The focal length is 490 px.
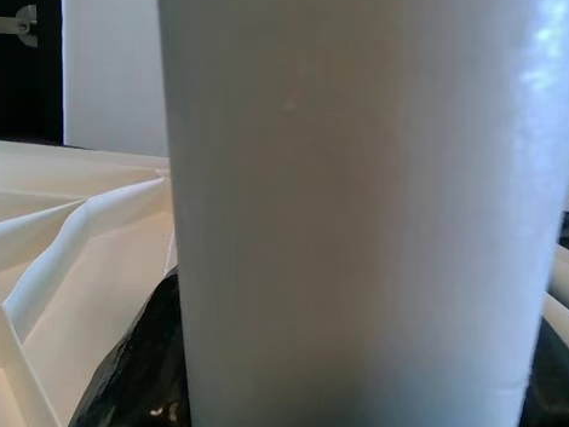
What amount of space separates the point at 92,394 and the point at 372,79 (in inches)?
1.97

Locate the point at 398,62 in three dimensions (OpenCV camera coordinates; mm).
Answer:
(11, -15, 47)

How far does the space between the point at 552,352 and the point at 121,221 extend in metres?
0.32

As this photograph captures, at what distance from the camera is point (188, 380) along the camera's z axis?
60 mm

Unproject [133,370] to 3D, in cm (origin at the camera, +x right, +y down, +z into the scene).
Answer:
(-1.9, 2.0, 6.1)

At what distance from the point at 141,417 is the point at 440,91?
48mm

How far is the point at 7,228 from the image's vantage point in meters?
0.28

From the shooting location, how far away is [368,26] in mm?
47

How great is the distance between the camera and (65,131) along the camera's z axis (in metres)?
0.69

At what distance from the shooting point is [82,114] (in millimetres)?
681

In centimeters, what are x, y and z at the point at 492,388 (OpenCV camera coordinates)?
(2.3, 2.0, 5.4)

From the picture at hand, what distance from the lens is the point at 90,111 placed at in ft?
2.23

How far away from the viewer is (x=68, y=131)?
2.255 ft

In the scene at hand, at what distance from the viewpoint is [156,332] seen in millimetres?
65

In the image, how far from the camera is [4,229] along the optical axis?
280mm

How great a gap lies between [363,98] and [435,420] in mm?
35

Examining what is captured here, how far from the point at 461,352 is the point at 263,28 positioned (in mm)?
40
